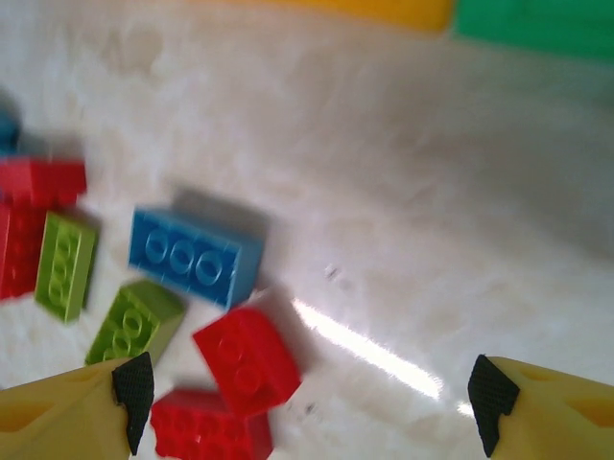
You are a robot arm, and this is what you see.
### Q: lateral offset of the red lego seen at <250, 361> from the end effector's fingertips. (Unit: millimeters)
Looks like 26 millimeters left.

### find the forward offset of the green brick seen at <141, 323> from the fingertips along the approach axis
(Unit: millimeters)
Looks like 89 millimeters.

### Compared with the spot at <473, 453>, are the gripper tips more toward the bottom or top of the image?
The gripper tips are closer to the top edge than the spot at <473, 453>.

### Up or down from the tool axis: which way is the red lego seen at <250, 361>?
To aim directly at the red lego seen at <250, 361>, the end effector must shift, in its own frame, down.

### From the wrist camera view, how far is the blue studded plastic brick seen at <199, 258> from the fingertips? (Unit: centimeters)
About 10.5 centimeters.

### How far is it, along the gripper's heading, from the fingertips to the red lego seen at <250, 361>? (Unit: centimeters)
The red lego seen at <250, 361>: 6.2 centimeters.

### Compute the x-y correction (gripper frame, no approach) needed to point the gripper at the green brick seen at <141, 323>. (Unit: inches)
Move the gripper 3.4 inches left and 2.2 inches down.

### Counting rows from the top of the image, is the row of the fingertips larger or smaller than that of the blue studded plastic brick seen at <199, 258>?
The row number is larger for the fingertips.

